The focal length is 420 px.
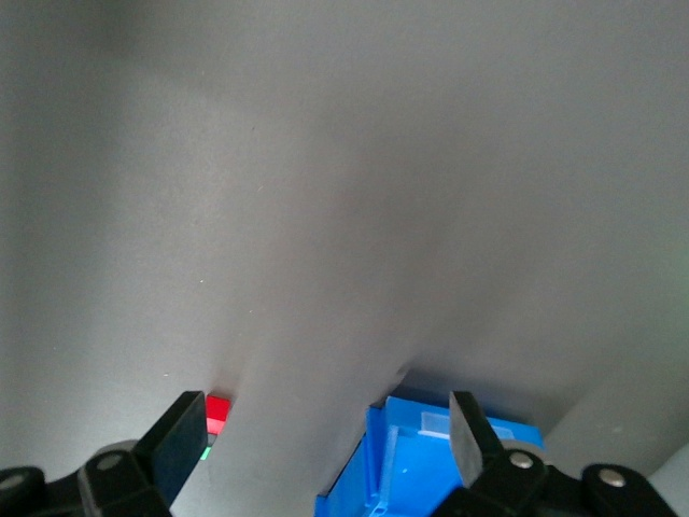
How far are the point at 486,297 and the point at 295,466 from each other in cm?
45.5

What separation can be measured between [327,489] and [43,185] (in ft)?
2.199

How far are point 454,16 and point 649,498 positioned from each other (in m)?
0.372

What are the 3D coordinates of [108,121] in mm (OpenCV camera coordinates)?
(-223, -130, 385)

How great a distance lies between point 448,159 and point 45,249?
1.469ft

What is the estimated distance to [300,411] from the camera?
2.093ft

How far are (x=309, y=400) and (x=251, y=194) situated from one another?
340 mm

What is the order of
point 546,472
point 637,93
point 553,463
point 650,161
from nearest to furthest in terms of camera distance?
point 546,472 → point 637,93 → point 650,161 → point 553,463

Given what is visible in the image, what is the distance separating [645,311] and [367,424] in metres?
0.414

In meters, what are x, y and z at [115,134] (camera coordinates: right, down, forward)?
(-0.220, -0.120, 0.392)

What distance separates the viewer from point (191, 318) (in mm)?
523

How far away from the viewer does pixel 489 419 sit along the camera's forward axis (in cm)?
62.6

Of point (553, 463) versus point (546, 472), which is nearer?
point (546, 472)

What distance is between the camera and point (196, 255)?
472 millimetres

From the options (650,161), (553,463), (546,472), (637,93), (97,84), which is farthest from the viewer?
(553,463)

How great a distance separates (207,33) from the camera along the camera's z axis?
35.1 cm

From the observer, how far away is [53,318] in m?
0.511

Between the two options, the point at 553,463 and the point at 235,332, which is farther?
the point at 553,463

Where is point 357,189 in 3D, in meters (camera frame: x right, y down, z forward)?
(0.011, -0.075, 0.439)

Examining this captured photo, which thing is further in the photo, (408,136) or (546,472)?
(408,136)

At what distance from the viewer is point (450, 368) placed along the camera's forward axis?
1.974 ft

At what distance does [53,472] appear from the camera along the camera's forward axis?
694 millimetres

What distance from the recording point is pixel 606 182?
450mm
